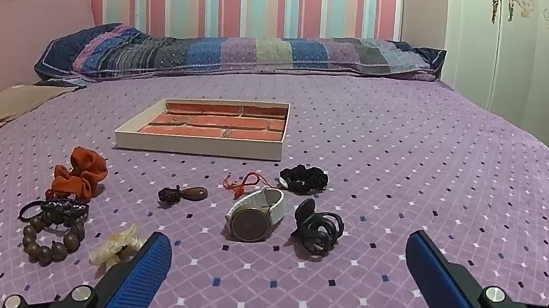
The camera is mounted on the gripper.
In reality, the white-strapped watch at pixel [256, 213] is 2.7 inches wide.
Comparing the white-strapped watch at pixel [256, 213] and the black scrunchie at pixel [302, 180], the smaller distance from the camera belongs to the white-strapped watch.
